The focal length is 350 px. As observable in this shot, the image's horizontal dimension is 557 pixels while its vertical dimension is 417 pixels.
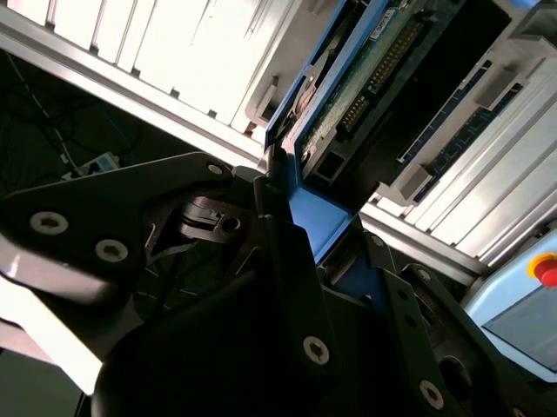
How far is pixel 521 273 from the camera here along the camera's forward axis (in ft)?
1.28

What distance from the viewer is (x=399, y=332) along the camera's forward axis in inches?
3.14

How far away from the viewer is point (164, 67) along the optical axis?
32.0 centimetres

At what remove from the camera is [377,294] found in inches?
3.75

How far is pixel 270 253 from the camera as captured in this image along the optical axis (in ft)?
0.28

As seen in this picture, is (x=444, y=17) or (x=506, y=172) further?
(x=506, y=172)

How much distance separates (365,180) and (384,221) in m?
0.29

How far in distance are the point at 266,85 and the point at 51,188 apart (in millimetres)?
275

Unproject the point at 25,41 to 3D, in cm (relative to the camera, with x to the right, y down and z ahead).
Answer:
(-22.9, -15.1, 31.0)

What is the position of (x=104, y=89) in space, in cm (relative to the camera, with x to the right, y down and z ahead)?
(-16.5, -11.3, 32.7)

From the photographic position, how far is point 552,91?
0.33 metres

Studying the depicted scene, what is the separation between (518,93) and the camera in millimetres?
295

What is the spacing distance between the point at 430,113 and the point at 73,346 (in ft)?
0.37

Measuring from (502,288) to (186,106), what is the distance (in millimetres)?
410

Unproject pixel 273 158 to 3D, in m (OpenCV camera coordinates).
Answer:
(-0.002, -0.021, 0.149)

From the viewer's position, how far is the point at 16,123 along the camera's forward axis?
1181mm

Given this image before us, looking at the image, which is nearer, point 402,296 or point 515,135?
point 402,296

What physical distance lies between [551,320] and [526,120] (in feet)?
0.87

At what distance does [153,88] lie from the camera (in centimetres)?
32.8

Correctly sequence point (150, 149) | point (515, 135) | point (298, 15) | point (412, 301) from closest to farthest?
point (412, 301) < point (298, 15) < point (515, 135) < point (150, 149)

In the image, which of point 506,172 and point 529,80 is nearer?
point 529,80

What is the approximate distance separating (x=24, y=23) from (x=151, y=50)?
0.11m

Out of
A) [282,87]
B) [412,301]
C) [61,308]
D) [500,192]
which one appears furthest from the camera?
[500,192]
